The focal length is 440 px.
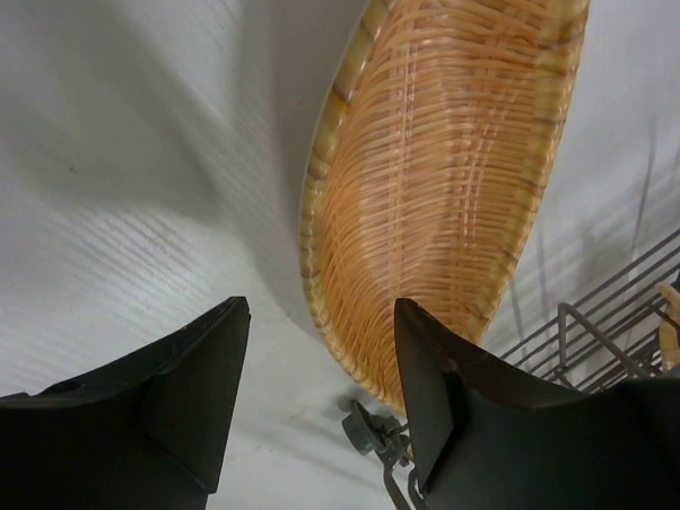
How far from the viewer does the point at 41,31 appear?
104 millimetres

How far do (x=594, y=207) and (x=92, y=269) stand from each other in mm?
275

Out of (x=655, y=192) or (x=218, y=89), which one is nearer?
(x=218, y=89)

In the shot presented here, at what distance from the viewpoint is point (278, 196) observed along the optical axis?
16.3 cm

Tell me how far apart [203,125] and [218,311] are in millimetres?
57

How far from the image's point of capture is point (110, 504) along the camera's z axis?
6.3 centimetres

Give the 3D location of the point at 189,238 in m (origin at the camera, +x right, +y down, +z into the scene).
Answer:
(-0.054, -0.006, 0.157)

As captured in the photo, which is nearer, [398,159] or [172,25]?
[172,25]

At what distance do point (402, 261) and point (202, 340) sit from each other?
120 millimetres

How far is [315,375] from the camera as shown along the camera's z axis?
0.252 metres

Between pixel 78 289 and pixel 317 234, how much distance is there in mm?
85

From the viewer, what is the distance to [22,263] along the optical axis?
0.136 meters

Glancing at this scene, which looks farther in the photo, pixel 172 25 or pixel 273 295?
pixel 273 295

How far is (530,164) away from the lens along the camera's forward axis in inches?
7.21

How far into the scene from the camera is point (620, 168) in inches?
10.13

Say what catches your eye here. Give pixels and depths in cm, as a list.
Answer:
- woven plate [442, 185]: 18.4 cm
- rack wheel [364, 427]: 27.7 cm

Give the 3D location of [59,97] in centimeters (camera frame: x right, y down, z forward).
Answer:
(-7.2, -4.1, 11.4)

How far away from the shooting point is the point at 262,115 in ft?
0.462
